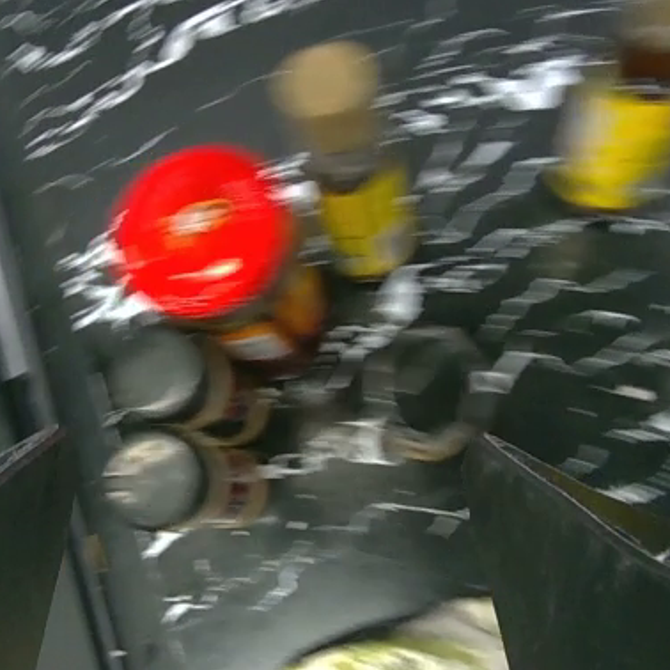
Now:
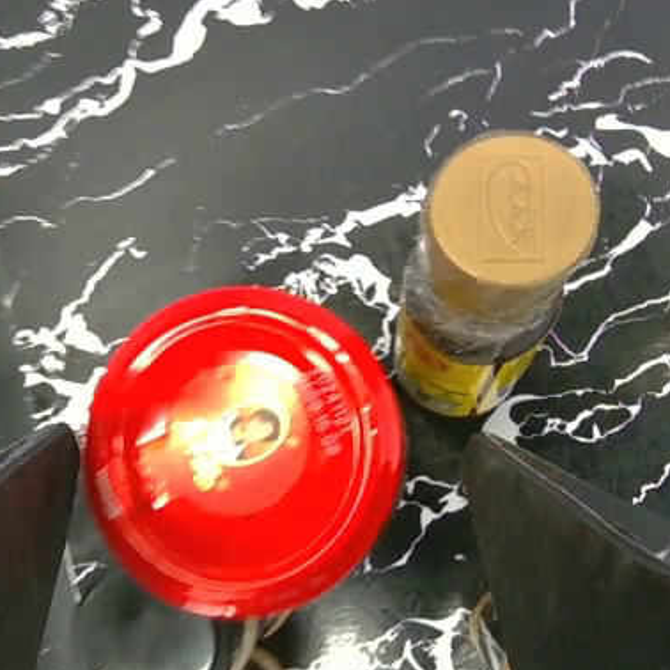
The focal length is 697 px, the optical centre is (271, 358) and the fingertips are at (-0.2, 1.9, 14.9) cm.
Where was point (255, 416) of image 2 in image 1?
[212, 207]
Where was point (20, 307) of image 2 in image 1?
[68, 239]
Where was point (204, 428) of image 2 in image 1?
[184, 216]
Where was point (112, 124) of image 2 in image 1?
[126, 110]
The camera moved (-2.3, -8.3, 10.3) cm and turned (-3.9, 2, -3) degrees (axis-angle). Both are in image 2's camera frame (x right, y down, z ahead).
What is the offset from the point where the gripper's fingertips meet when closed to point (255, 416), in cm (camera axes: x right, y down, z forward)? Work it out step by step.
Same point in image 1: (212, 207)
Lens distortion: small
With the camera's turn undone = (212, 207) rotated by (3.9, -2, 3) degrees = (196, 152)
Disparity in y = 152 - 416 = -264 px
Pixels from centre = 152 - 358 = -206 px
Depth = (focal length × move down - pixels from centre × move ahead) / disparity = (697 × (-8.3) - (-206) × 10.3) / (-264) = (-5785.1 - (-2121.8)) / (-264) = -3663.3 / (-264) = 13.9 cm
Right of the camera = (x - centre x) × depth / focal length = (255 - 271) × 13.9 / 697 = -0.3 cm
Down from the camera = (y - centre y) × depth / focal length = (416 - 358) × 13.9 / 697 = 1.2 cm
From the fingertips = (right, down, depth) - fingertips = (-0.3, 1.2, 13.9) - (-0.2, 1.9, 14.9) = (-0.1, -0.7, -1.0) cm
Between the fingers? maybe
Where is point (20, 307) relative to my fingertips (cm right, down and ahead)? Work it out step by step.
Same point in image 1: (68, 239)
Lens distortion: small
With the camera's turn undone = (68, 239) rotated by (3.9, -2, 3) degrees = (46, 177)
Disparity in y = 177 - 307 = -130 px
Pixels from centre = 177 - 358 = -181 px
Depth = (focal length × move down - pixels from centre × move ahead) / disparity = (697 × (-8.3) - (-181) × 10.3) / (-130) = (-5785.1 - (-1864.3)) / (-130) = -3920.8 / (-130) = 30.2 cm
Right of the camera = (x - centre x) × depth / focal length = (20 - 271) × 30.2 / 697 = -10.9 cm
Down from the camera = (y - centre y) × depth / focal length = (307 - 358) × 30.2 / 697 = -2.2 cm
From the fingertips = (right, down, depth) - fingertips = (-10.9, -2.2, 30.2) - (-0.2, 1.9, 14.9) = (-10.7, -4.1, 15.3) cm
Between the fingers? no
